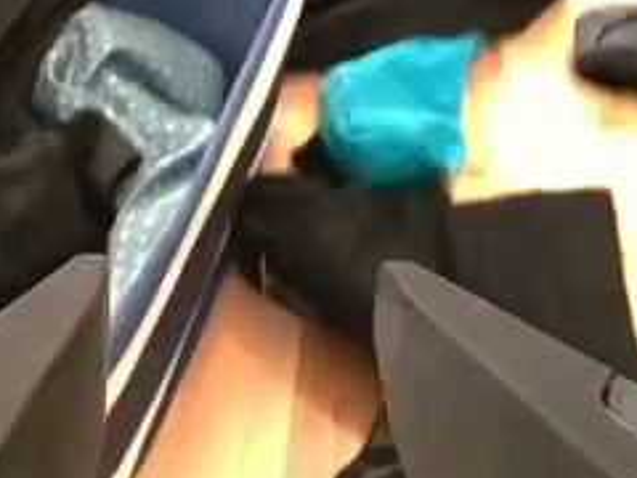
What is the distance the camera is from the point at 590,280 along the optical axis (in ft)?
1.283

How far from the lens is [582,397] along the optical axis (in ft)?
0.249

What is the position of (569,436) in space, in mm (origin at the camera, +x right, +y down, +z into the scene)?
(18, 15, 70)

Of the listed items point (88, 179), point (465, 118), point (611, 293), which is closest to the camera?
point (88, 179)

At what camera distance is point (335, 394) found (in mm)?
357

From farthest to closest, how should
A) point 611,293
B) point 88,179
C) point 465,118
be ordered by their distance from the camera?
point 465,118
point 611,293
point 88,179

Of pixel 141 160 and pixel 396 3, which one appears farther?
pixel 396 3

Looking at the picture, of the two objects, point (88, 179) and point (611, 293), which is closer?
point (88, 179)

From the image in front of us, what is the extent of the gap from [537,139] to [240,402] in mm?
205

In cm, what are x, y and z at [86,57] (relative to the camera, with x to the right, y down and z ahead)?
(-10.2, -8.0, 36.2)

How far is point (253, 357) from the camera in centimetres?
36.5

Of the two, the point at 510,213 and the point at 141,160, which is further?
the point at 510,213

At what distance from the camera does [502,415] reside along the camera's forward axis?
0.259 feet

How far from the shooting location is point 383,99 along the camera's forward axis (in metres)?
0.403

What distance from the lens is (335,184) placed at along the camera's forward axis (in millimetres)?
398

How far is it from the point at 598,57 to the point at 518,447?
0.427 m

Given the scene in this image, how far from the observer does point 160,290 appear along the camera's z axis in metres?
0.233

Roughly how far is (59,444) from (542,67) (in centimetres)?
44.5

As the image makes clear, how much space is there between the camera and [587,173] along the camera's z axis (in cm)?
43.6

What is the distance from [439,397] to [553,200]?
13.36 inches

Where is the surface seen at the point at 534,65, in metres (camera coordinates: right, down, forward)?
(0.115, -0.095, 0.485)

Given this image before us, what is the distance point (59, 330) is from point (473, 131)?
39.1 centimetres
